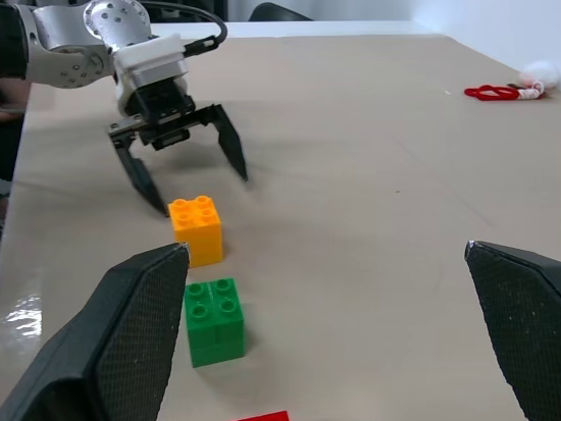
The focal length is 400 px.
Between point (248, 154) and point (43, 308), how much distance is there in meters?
0.231

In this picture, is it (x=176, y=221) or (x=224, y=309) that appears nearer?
(x=224, y=309)

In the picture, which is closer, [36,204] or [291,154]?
[36,204]

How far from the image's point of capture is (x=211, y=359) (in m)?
0.227

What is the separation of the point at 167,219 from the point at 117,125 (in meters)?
0.089

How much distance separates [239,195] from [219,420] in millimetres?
195

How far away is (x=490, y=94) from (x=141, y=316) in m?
0.679

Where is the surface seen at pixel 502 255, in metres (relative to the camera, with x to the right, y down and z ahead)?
(0.048, 0.010, 0.086)

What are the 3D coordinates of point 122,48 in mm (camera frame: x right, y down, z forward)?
(-116, -119, 299)

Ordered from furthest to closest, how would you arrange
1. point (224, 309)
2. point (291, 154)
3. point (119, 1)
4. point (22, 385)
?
1. point (291, 154)
2. point (119, 1)
3. point (224, 309)
4. point (22, 385)

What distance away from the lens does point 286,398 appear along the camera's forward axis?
217 millimetres

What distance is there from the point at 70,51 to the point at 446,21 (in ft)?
2.730

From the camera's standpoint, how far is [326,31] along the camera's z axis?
84.4 centimetres

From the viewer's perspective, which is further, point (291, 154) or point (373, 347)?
point (291, 154)

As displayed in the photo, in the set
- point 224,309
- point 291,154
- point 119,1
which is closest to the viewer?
point 224,309

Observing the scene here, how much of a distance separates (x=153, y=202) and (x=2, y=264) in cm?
11.0

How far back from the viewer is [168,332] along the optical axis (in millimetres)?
86

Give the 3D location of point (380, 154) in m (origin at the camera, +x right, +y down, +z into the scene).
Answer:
(0.109, -0.061, 0.439)

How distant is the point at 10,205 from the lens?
330mm

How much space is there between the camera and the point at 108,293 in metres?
0.070

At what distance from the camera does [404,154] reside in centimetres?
44.3

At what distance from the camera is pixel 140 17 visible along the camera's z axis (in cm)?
33.2

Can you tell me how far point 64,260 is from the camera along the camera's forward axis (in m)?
0.286
